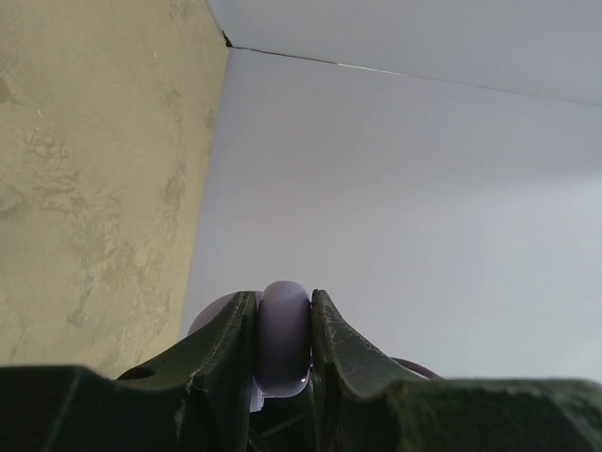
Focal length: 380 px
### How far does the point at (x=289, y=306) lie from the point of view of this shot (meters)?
0.133 m

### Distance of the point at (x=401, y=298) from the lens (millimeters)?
790 mm

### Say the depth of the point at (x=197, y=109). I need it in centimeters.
64.7 cm

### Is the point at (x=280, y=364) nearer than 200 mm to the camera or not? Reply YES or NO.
YES

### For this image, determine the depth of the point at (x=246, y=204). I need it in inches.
30.9 in

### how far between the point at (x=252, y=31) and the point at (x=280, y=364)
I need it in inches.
28.8 in

